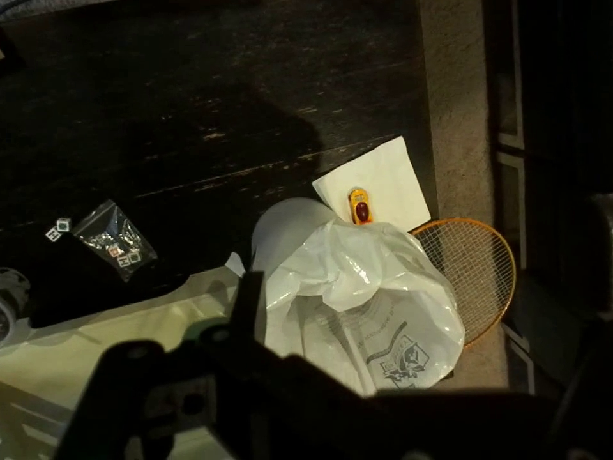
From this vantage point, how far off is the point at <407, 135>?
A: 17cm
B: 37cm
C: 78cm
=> C: 78cm
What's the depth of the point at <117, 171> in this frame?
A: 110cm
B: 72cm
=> B: 72cm
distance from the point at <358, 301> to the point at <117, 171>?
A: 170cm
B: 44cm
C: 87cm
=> B: 44cm
